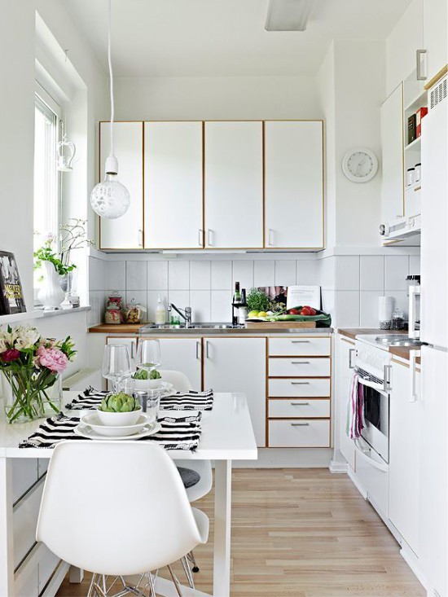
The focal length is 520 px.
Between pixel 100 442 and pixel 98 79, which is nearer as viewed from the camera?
pixel 100 442

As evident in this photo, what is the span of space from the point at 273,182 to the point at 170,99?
1.10 meters

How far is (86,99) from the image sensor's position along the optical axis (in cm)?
359

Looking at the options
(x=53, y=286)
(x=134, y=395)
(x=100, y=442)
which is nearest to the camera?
(x=100, y=442)

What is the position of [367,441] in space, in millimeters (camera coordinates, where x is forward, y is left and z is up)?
(2844, -781, -779)

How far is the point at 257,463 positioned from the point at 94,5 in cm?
307

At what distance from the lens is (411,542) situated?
87.7 inches

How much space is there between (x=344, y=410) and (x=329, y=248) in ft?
3.67

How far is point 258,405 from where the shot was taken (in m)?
3.60

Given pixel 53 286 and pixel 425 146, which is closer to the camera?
pixel 425 146

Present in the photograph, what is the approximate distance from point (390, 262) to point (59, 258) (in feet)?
7.33

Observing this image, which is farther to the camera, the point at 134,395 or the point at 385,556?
the point at 385,556

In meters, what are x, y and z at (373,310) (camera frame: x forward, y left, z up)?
(3.61, -1.03, -0.08)

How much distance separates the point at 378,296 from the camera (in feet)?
11.8

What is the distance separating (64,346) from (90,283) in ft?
6.05

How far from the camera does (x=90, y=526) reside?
137 centimetres

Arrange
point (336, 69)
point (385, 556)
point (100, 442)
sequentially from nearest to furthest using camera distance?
point (100, 442) → point (385, 556) → point (336, 69)

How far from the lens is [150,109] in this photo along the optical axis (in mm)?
4105

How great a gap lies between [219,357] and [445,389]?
1959 millimetres

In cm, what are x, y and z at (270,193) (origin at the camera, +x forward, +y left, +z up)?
(379, -33, 76)

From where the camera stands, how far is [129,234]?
3.82 m

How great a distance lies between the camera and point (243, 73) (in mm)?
4039

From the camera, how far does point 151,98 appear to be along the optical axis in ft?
13.5
